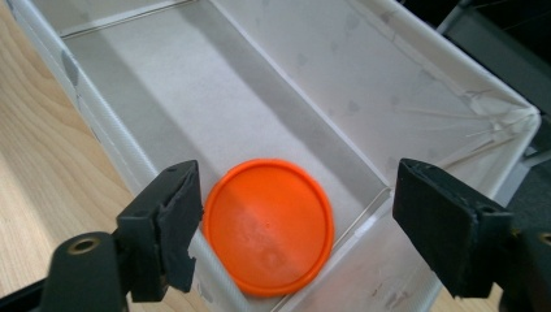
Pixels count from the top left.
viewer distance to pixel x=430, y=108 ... 300 millimetres
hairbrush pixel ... Not in this picture
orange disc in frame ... Yes
